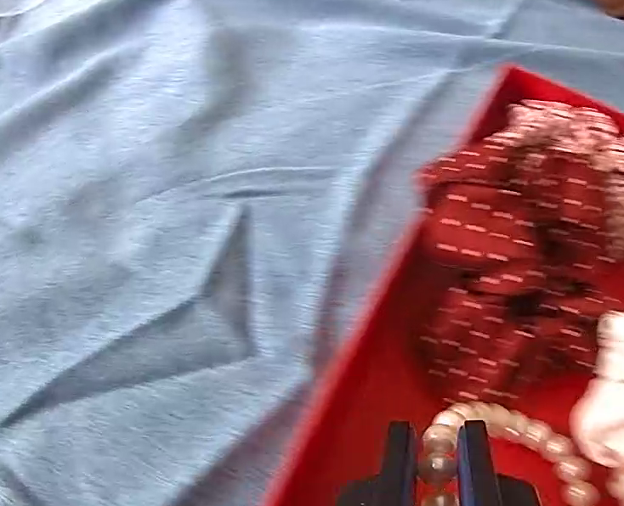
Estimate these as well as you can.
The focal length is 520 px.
Is the red patterned scrunchie seen at (511, 260) more remote from the camera than the spot at pixel (202, 369)?

no

For this image, determine the depth of the spot at pixel (583, 220). Report lengths in meters.

0.169 m

In this picture, how far from the camera is the spot at pixel (536, 295) (meters)?

0.157 m

Does the gap between the lens and the spot at pixel (150, 17) exceed 0.4 m?

no

Is the spot at pixel (600, 40) more than 0.2 m from where the picture was taken?

yes

How far does the spot at pixel (247, 446) lie from the point of view of this shot (meters)?

0.159 m

What is the distance between the red patterned scrunchie seen at (511, 260) and the spot at pixel (583, 220), measured point to point (meters)?

0.041 m

